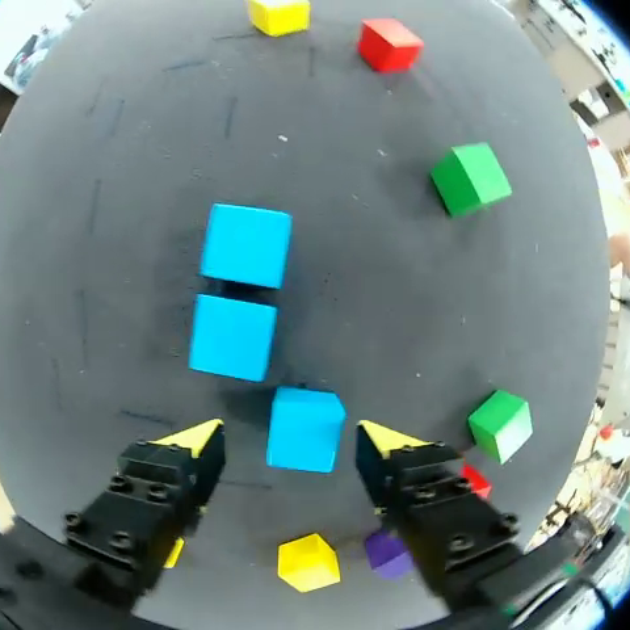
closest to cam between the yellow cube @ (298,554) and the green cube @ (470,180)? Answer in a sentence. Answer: Checking the yellow cube @ (298,554) against the green cube @ (470,180), the one with less depth is the green cube.
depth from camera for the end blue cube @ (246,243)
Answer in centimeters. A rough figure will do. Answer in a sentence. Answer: In camera coordinates, the end blue cube @ (246,243) has a depth of 10 cm.
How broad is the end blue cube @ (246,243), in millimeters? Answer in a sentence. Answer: For the end blue cube @ (246,243), the width is 32 mm.
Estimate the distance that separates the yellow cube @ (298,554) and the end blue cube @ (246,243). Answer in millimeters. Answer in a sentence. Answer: Measured in 3D, the distance from the yellow cube @ (298,554) to the end blue cube @ (246,243) is 183 mm.
